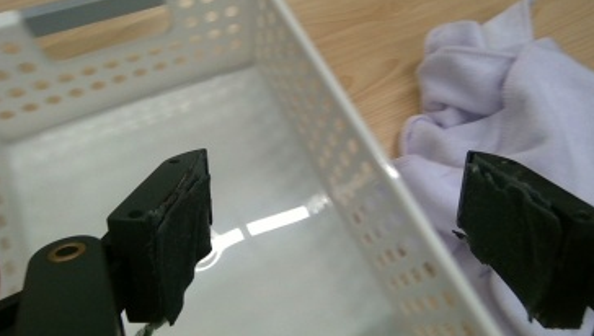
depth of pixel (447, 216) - 0.211 meters
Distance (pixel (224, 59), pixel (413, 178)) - 0.170 meters
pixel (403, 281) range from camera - 0.200 meters
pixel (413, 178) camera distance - 0.223 meters
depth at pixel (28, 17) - 0.195 meters
